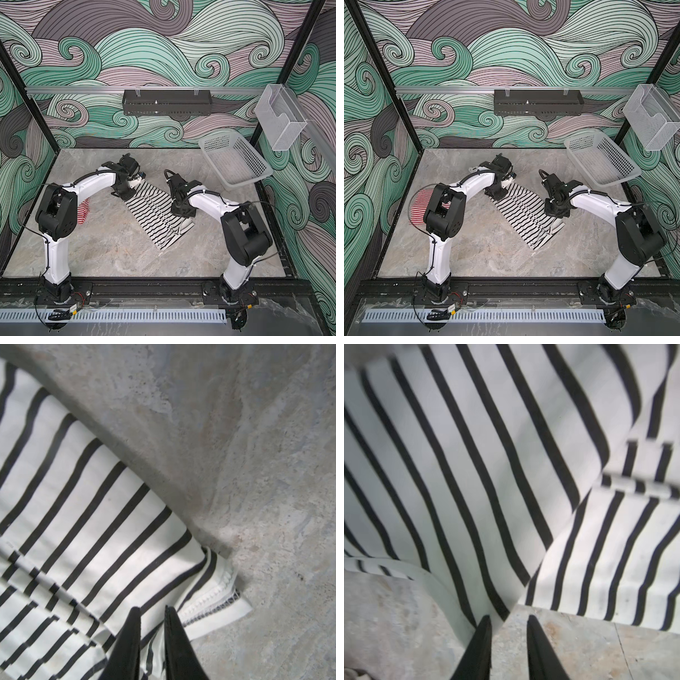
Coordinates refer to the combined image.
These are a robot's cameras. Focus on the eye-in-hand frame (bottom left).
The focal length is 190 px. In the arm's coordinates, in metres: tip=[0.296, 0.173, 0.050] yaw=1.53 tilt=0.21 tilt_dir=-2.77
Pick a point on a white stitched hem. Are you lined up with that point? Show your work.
White stitched hem: pixel (216, 599)
Going straight down, the gripper lands at: (153, 574)
Gap right in the picture ≈ 0.043 m
Gap up in the picture ≈ -0.014 m
Picture right, in the arm's axes = (cos(yaw), sin(yaw)) = (cos(1.53), sin(1.53)) = (0.041, 0.999)
Picture up, in the arm's axes = (-sin(yaw), cos(yaw)) = (-0.999, 0.041)
Move = gap right × picture right + gap up × picture up = 0.043 × (0.041, 0.999) + (-0.014) × (-0.999, 0.041) = (0.016, 0.042) m
New position = tip + move = (0.296, 0.173) + (0.016, 0.042) = (0.312, 0.215) m
Distance to move = √(0.016² + 0.042²) = 0.045 m
Lined up (within 0.02 m)? 0.045 ≥ 0.02, so no
